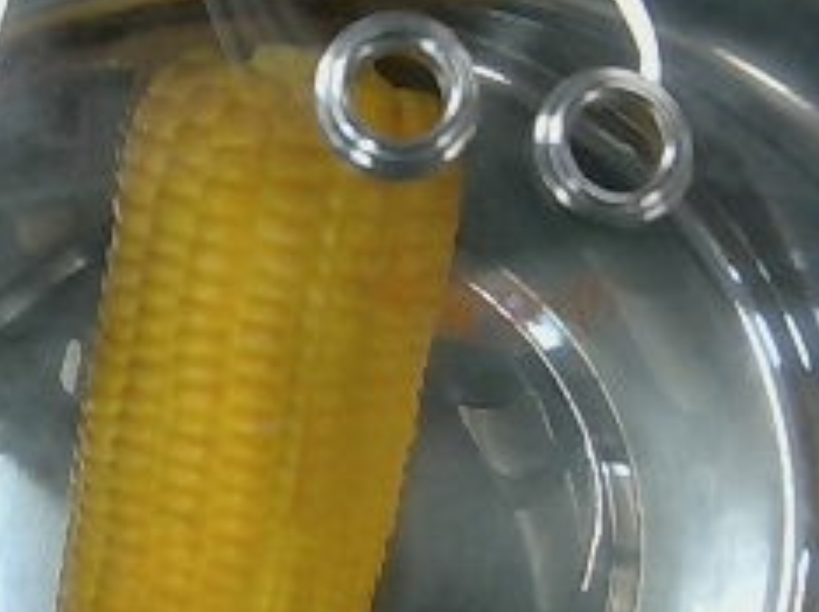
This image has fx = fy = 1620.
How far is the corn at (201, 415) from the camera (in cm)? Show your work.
Real size ≈ 4.8 cm
Edge pixels: (89, 399), (408, 447)
Size in pixels = sqrt((408 - 89)^2 + (447 - 399)^2) = 323 px
Distance from the camera = focal length * real size / size in pixels = 1620 * 4.8 / 323 = 24.1 cm
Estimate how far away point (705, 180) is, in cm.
22.8
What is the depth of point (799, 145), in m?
0.20
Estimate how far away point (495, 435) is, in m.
0.29
